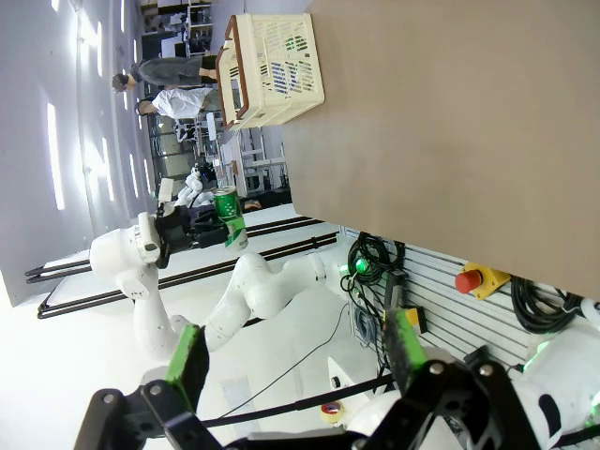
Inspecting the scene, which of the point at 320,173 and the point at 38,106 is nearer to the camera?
the point at 320,173

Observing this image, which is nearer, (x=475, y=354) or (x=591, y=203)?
(x=591, y=203)

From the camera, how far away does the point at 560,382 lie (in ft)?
1.02

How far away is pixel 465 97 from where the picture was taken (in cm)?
40.4

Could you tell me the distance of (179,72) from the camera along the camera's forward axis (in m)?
2.95

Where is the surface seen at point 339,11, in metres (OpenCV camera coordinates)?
(0.086, -0.482, 0.627)

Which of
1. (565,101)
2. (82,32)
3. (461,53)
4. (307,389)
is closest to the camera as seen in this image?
(565,101)

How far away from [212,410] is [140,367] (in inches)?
21.88

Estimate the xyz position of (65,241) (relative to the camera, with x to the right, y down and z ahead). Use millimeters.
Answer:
(-2460, 98, 2932)

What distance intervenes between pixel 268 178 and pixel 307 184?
3.04 meters

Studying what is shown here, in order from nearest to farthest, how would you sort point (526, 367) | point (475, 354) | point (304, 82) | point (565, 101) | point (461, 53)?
point (565, 101), point (461, 53), point (526, 367), point (475, 354), point (304, 82)

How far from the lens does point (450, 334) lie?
0.73 m

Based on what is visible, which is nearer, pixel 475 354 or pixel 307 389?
pixel 475 354

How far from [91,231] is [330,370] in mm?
3691

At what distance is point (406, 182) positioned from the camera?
58.4 cm

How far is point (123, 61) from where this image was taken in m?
5.55

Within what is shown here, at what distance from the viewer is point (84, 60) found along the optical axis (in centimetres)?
376.9

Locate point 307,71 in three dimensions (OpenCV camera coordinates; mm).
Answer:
(16, -397, 773)

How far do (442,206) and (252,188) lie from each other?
137.66 inches

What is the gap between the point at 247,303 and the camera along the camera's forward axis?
3.124ft

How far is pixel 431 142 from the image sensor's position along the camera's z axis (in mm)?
495

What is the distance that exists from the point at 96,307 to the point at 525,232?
6.156 feet

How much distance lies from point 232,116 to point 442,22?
0.82 m
